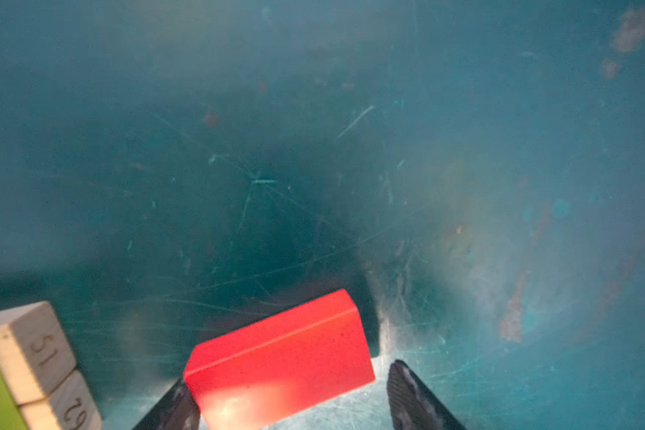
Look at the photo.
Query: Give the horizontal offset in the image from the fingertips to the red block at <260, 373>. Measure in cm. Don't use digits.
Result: One centimetre left.
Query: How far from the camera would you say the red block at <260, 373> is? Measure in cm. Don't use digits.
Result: Eight centimetres.
